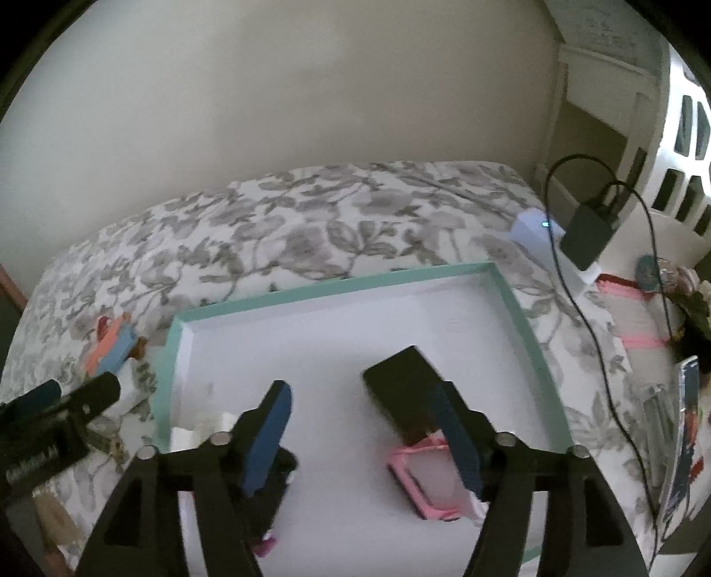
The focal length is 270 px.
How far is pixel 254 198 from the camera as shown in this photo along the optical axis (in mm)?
357

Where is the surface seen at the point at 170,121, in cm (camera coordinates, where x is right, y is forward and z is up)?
(-34.4, 31.2, 34.8)

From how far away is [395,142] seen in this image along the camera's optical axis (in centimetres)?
40.4

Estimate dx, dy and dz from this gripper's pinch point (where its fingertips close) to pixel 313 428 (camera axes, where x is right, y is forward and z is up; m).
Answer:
(-0.034, 0.049, -0.045)

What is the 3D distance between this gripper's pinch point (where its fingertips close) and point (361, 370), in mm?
72

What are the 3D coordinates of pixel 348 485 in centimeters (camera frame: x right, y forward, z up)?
(-0.8, 15.5, -11.4)

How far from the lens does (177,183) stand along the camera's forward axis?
0.41 meters

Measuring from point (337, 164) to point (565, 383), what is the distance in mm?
464

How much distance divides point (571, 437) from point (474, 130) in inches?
18.91

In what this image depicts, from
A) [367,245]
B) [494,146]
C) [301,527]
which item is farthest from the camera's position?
[494,146]

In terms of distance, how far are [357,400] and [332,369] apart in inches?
1.22

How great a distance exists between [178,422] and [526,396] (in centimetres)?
28.0

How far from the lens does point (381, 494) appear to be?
15.0cm

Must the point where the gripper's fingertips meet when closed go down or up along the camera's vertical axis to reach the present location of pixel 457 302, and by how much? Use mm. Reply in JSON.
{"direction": "up", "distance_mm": 46}

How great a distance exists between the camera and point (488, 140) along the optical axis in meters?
0.39

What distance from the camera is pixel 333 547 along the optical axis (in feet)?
0.42

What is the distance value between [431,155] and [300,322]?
0.39 meters

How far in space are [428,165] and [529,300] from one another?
277mm

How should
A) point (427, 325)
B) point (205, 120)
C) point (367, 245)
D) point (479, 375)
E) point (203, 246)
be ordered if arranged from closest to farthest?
1. point (479, 375)
2. point (427, 325)
3. point (367, 245)
4. point (203, 246)
5. point (205, 120)

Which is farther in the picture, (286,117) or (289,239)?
(286,117)

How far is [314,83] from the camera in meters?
0.31

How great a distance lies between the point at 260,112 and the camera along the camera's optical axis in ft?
1.12

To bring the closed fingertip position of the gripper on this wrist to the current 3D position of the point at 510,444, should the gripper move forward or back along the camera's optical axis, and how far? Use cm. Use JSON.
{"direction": "back", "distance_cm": 6.3}

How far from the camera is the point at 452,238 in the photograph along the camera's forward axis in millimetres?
277

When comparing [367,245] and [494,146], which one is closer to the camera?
[367,245]

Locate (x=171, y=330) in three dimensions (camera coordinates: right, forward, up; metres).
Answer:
(-0.165, 0.198, -0.015)

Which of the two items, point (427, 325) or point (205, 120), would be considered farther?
point (205, 120)
